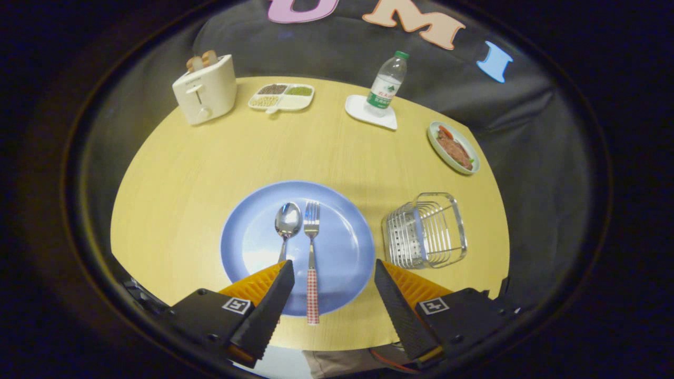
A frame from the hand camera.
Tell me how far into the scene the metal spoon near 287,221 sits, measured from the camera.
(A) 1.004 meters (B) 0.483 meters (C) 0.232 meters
C
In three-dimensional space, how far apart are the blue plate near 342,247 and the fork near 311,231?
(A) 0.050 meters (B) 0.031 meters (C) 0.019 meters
A
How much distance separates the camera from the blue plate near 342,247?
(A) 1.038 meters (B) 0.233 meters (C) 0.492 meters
B
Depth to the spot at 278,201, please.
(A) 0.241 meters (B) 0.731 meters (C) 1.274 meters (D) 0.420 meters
A
